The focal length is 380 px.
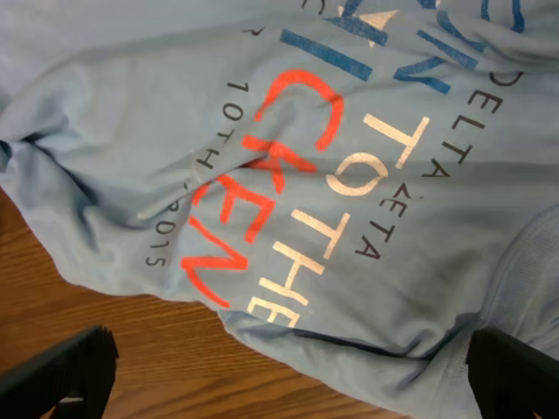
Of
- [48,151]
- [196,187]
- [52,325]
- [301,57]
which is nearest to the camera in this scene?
[301,57]

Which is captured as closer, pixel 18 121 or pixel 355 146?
pixel 355 146

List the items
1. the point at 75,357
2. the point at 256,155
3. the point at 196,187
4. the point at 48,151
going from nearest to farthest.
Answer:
1. the point at 75,357
2. the point at 256,155
3. the point at 196,187
4. the point at 48,151

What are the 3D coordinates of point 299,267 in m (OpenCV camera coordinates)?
(0.014, 0.038, 0.247)

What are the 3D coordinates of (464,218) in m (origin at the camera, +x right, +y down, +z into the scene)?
(0.101, 0.005, 0.203)

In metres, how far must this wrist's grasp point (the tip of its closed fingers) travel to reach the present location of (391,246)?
0.142

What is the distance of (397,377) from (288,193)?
13.0 cm

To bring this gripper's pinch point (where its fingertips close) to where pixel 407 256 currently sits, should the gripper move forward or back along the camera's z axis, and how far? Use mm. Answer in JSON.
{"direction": "forward", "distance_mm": 124}

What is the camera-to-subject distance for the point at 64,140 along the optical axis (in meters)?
0.311

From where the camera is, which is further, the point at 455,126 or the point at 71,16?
the point at 71,16

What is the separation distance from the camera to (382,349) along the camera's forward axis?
23.5cm

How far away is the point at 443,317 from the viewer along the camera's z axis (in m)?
0.216

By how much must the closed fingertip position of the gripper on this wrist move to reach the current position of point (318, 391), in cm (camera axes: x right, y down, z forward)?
(2.4, 8.9, 16.0)

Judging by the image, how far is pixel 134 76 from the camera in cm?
27.5

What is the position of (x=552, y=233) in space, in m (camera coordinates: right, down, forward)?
(0.140, 0.012, 0.188)

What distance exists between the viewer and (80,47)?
29.1cm

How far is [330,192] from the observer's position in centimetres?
23.1

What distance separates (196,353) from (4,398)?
24.5 centimetres

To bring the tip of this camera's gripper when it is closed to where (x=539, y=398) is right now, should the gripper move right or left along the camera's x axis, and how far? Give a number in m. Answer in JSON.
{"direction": "right", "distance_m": 0.045}

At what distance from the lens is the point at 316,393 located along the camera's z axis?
256 mm

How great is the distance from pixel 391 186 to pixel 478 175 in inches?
1.79

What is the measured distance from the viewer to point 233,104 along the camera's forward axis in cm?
24.7

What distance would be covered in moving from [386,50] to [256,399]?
249 mm

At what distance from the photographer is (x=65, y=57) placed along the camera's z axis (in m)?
0.298

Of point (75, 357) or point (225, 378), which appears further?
point (225, 378)

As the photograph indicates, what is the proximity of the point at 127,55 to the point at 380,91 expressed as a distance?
0.184m

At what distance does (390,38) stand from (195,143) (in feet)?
0.465
